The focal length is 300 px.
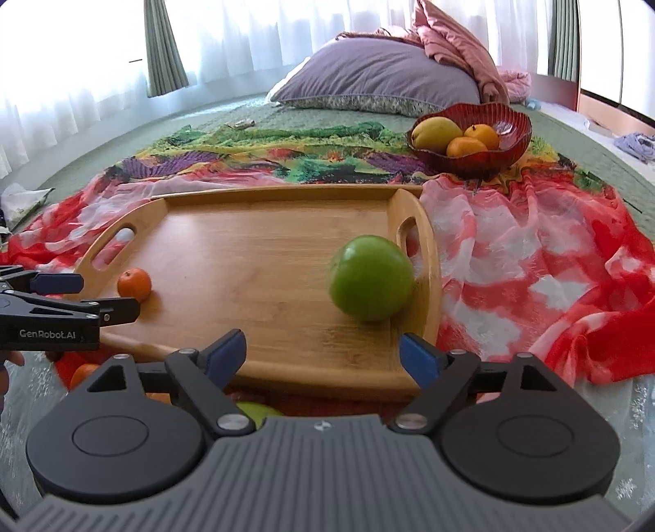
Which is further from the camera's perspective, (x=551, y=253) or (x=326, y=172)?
(x=326, y=172)

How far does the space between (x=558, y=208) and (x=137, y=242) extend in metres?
0.539

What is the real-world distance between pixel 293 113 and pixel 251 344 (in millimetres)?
859

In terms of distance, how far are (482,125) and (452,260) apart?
33.2cm

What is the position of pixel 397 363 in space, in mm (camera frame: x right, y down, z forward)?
(48, 66, 186)

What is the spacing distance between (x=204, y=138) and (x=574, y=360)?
89.9 cm

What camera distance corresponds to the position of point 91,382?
62 millimetres

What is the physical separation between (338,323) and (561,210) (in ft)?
1.077

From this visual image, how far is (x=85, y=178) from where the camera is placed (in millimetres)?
707

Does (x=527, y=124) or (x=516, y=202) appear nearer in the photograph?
(x=516, y=202)

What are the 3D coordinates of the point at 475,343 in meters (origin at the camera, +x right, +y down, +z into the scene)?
(0.105, 0.057, 0.188)

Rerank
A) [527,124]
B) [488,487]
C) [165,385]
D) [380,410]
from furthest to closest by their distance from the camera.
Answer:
[527,124] → [380,410] → [165,385] → [488,487]

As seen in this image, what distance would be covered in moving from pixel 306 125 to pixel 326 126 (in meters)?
0.060

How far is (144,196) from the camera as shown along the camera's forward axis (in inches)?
17.76

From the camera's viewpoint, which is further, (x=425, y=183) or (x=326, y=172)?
(x=326, y=172)

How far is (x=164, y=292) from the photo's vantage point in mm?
259

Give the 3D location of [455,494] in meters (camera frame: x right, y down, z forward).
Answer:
(0.021, 0.037, 0.035)

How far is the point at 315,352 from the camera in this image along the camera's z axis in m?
0.200

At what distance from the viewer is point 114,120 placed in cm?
119.6

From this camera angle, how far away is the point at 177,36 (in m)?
1.254

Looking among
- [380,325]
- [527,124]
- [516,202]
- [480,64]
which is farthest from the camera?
[480,64]

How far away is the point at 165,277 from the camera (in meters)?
0.276

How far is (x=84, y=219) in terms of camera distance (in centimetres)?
43.4
